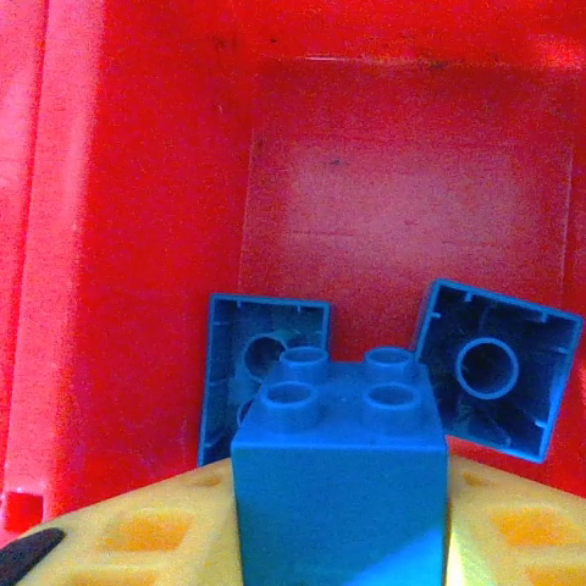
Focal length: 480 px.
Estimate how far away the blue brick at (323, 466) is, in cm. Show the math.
Real size ≈ 3.0 cm
Edge pixels: (233, 466), (446, 466)
Apparent size = 446 - 233 = 213 px
Distance from the camera = focal length × real size / apparent size = 480 × 3.0 / 213 = 6.8 cm
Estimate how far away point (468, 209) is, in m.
0.144
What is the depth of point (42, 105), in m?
0.076
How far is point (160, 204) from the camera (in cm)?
9.9
